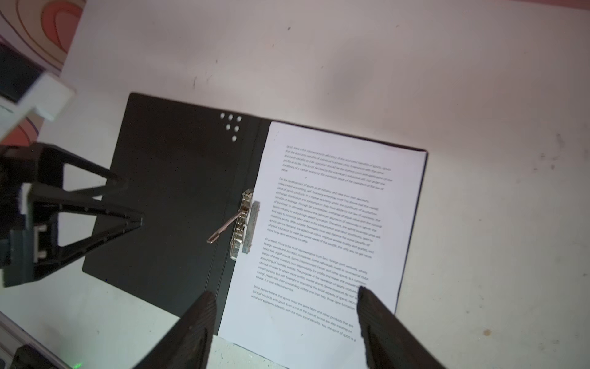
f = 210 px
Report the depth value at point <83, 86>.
around 398 mm
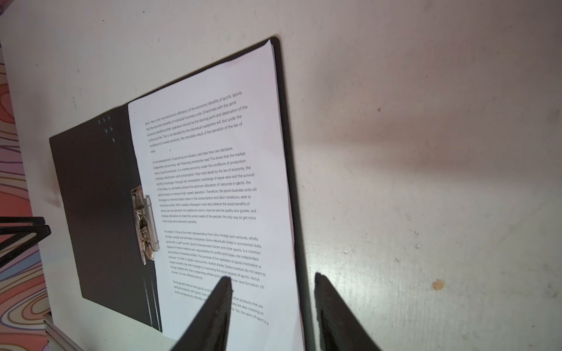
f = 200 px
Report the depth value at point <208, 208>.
around 217 mm
